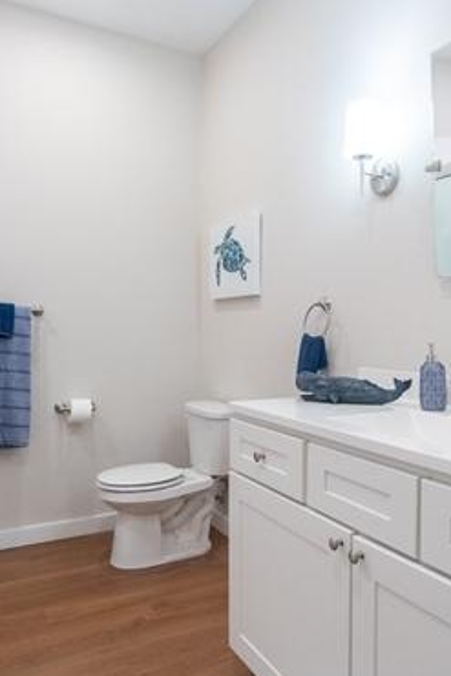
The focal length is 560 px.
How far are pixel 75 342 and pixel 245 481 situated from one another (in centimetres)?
157

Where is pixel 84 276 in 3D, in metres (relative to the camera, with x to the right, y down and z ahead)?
(-0.71, -0.31, 2.90)

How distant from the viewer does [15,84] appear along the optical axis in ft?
8.98

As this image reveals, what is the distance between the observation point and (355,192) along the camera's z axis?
200 cm

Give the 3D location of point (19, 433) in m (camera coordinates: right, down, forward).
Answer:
(-0.95, 0.45, 2.64)

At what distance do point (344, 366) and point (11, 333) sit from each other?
1550mm

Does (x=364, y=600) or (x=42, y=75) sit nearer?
(x=364, y=600)

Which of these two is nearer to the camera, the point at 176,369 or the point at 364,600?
the point at 364,600

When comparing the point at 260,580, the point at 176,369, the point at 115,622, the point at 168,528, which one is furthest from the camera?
the point at 176,369

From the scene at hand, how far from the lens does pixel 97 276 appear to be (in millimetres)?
2937

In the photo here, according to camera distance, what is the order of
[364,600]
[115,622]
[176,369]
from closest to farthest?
[364,600] < [115,622] < [176,369]

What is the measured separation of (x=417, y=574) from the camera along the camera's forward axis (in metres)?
1.00

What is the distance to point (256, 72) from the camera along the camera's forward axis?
8.67 ft

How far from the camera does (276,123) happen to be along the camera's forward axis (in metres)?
2.47

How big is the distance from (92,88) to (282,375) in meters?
1.77

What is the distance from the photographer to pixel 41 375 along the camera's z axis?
9.24 feet

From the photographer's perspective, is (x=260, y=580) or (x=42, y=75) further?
(x=42, y=75)

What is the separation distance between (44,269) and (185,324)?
80 centimetres

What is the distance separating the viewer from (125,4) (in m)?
2.71

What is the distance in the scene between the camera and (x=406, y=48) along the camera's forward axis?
178 centimetres

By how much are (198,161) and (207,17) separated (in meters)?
0.71

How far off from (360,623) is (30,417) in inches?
78.2

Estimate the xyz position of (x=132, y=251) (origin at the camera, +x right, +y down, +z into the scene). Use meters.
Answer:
(-0.49, -0.46, 3.02)
